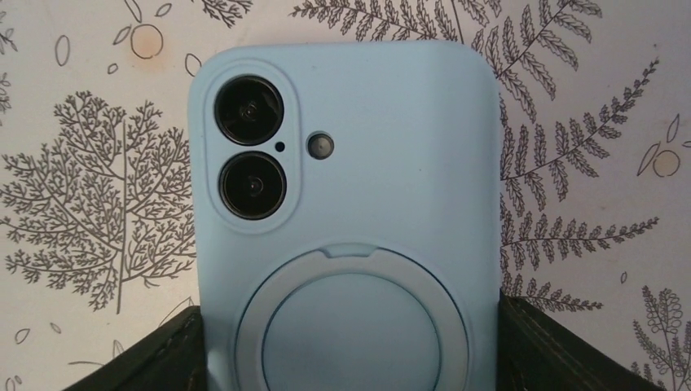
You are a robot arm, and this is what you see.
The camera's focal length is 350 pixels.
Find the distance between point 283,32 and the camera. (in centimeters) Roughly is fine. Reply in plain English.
The depth is 9 centimeters.
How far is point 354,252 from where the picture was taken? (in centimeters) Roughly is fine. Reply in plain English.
Roughly 8 centimeters.
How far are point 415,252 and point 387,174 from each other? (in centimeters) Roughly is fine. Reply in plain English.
My estimate is 2 centimeters.
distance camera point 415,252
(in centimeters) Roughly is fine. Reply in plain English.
Somewhere near 8 centimeters.
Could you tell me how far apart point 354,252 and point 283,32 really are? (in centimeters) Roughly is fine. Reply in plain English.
About 6 centimeters, straight-line.
